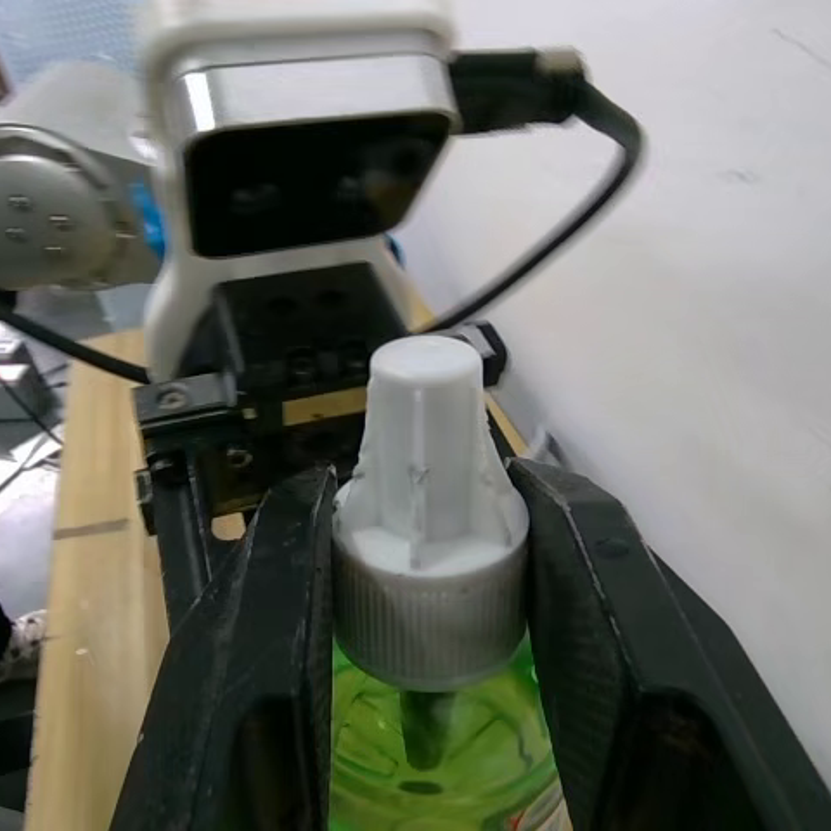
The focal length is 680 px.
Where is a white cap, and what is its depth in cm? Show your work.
Position in the image: (423, 433)
Edge pixels: (431, 334), (431, 689)
Apparent size = 689 - 334 = 355 px
Actual size: about 4.4 cm
Distance = focal length * actual size / apparent size = 680 * 4.4 / 355 = 8.4 cm
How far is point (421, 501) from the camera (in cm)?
8.1
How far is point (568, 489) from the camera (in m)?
0.084
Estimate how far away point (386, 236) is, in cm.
14.7
